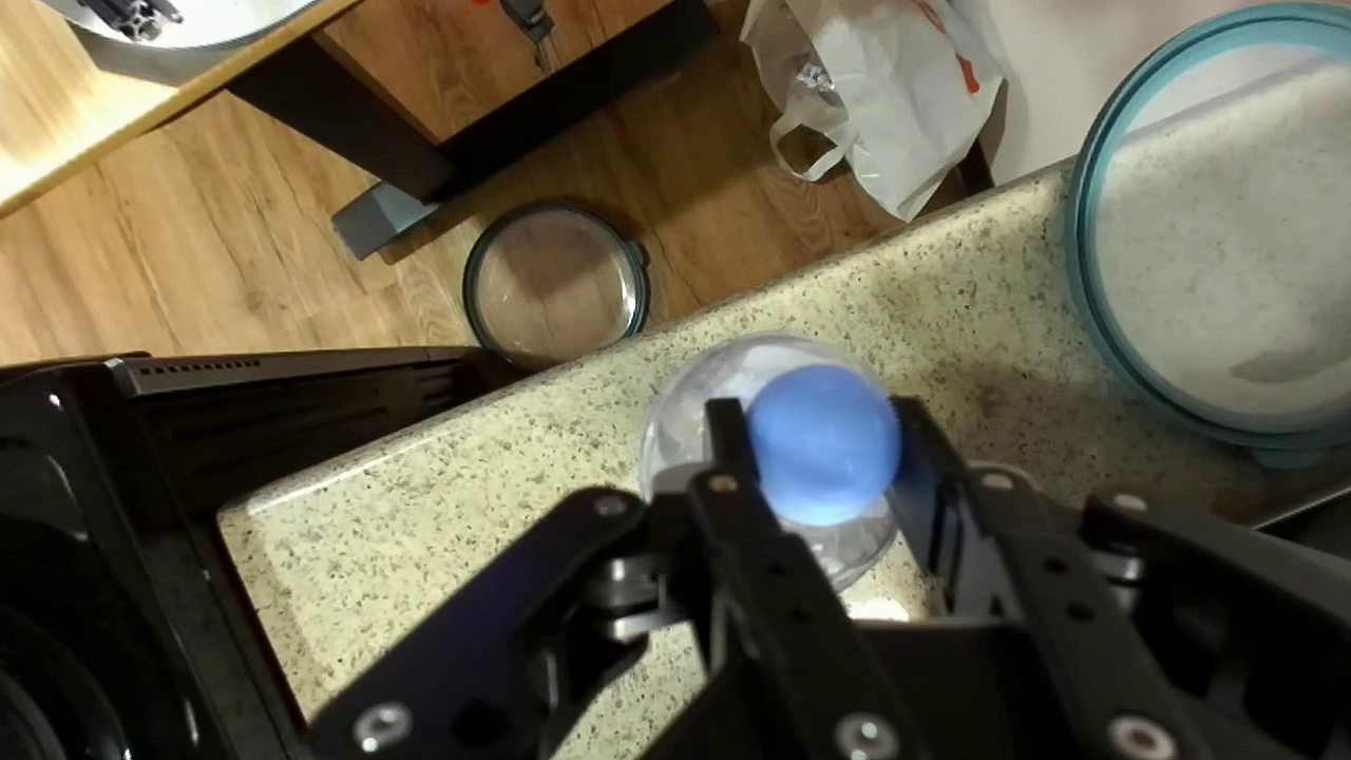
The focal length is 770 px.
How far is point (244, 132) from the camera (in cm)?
125.2
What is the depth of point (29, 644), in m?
0.387
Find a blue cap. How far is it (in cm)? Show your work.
Pixel: (823, 423)
Edge pixels: (809, 365), (843, 520)
Size in the image = √((843 − 809)² + (520 − 365)²) = 159 px
Actual size ≈ 3.4 cm
Distance from the camera = focal length × actual size ÷ size in the image = 770 × 3.4 ÷ 159 = 16.5 cm
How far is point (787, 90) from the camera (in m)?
1.124
